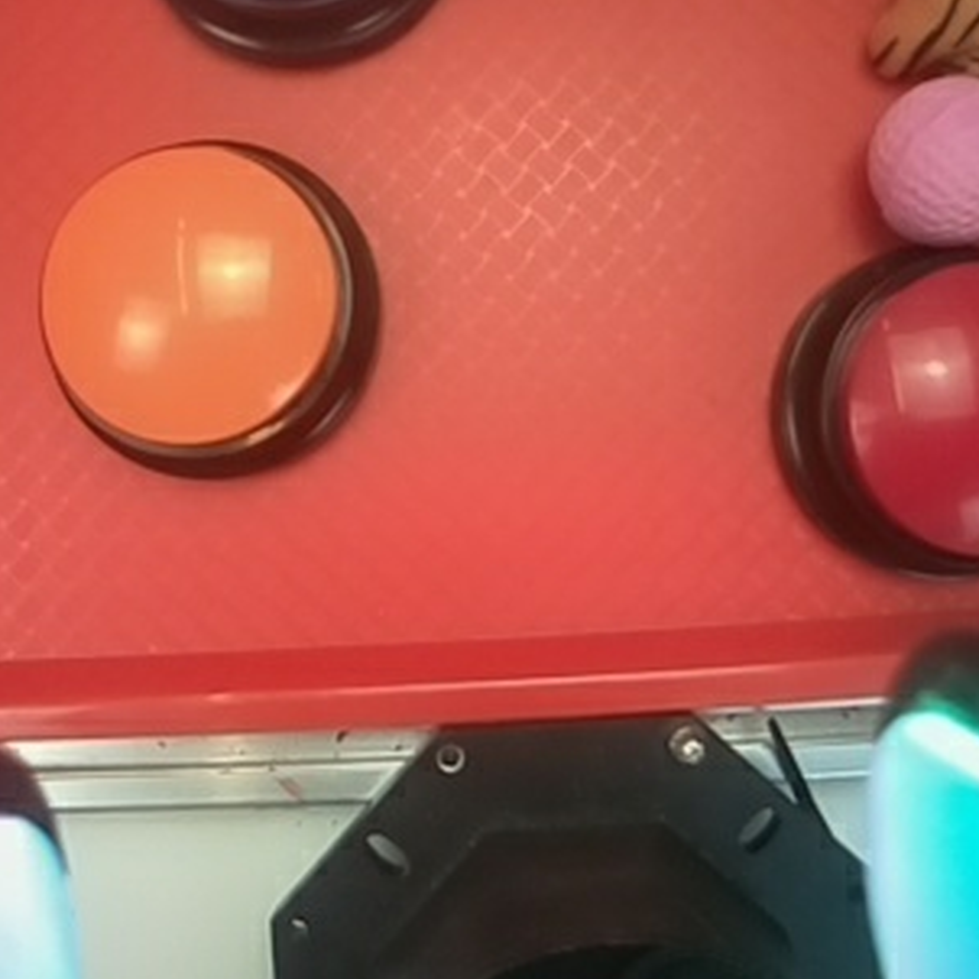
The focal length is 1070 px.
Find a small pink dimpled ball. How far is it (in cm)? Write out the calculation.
Pixel: (954, 160)
Edge pixels: (953, 76), (953, 244)
Span in pixels = 244 - 76 = 168 px
True span ≈ 4.1 cm
Distance from the camera = focal length × true span / span in pixels = 1070 × 4.1 / 168 = 26.1 cm
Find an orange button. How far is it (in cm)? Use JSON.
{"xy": [196, 299], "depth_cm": 25.6}
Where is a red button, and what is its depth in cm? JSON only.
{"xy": [977, 400], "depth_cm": 25.2}
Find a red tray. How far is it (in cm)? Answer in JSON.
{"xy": [572, 280], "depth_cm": 28.9}
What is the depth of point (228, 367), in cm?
25.7
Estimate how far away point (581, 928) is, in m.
0.210
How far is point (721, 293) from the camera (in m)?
0.289
